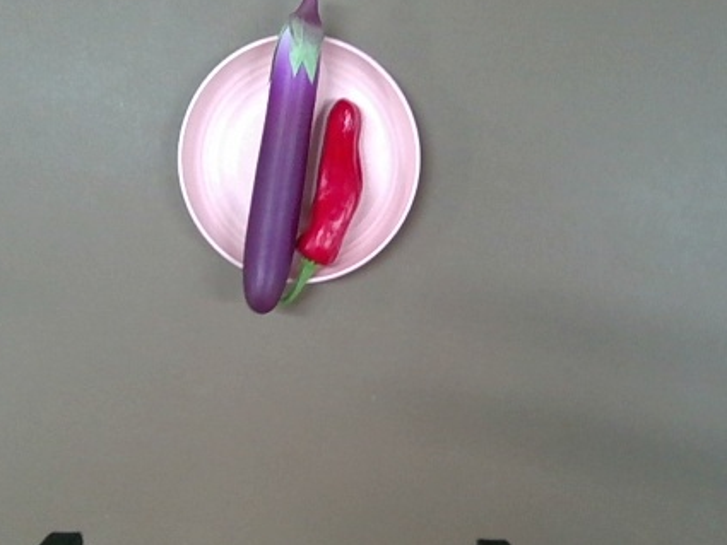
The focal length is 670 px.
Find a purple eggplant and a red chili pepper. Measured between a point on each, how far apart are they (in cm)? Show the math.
Purple eggplant: at (295, 64), depth ≈ 49.2 cm
Red chili pepper: at (337, 195), depth ≈ 52.7 cm
Offset in the image plane ≈ 9.7 cm
Depth offset = 52.7 - 49.2 = 3.5 cm
Straight-line distance = √(offset in the image plane² + depth offset²) = √(9.7² + 3.5²) = 10.3 cm
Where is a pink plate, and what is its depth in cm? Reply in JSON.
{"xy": [223, 122], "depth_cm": 55.3}
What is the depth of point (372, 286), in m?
0.582
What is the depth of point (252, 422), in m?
0.614
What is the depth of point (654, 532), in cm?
60.8
